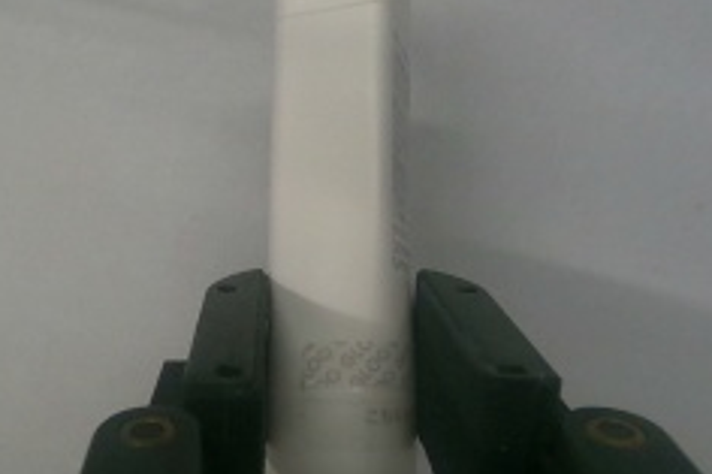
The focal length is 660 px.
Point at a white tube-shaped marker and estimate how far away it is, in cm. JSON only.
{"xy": [342, 418], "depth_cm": 8.6}
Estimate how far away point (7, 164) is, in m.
0.161
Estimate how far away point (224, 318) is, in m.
0.086
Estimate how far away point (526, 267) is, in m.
0.133
